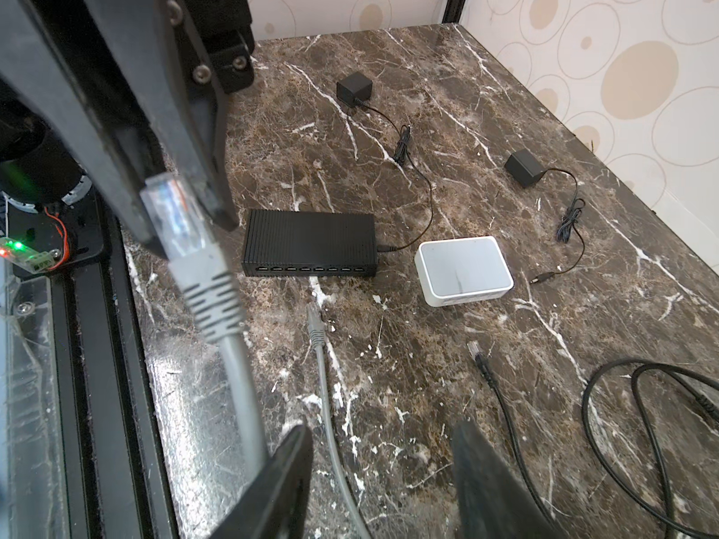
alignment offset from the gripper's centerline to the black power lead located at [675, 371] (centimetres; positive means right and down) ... [34, 17]
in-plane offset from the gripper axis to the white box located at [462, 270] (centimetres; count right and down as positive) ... [9, 7]
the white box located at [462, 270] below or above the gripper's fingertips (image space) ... above
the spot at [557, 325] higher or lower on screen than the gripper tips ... higher
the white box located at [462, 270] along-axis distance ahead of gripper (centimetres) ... 24
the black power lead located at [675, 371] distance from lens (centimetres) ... 35
